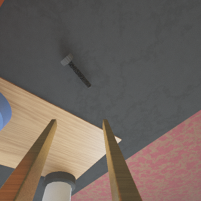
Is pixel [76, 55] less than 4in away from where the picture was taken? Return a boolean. false
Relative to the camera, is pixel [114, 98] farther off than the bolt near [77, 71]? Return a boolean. true
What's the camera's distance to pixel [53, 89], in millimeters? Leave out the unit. 179
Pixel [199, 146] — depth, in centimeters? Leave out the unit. 163.5
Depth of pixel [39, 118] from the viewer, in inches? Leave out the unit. 7.9
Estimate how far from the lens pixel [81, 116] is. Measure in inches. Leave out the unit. 8.3
